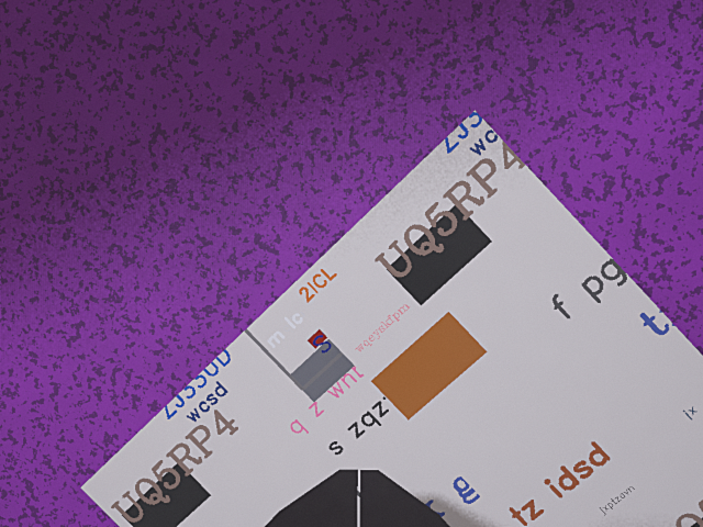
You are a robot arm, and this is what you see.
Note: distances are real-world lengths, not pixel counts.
From the point at (197, 253) to the point at (19, 301) it is 7.4 centimeters.
The depth of the point at (230, 254) is 18.2 centimeters.
In camera coordinates, the point at (566, 103) has a depth of 16.7 centimeters.
The distance from the camera to the point at (19, 301) is 19.1 centimeters.
The distance from the camera to the point at (604, 174) is 16.9 centimeters.
The camera is separated from the point at (197, 253) by 18.3 centimeters.
The estimated distance from the point at (566, 103) to the point at (123, 248) is 16.7 centimeters.
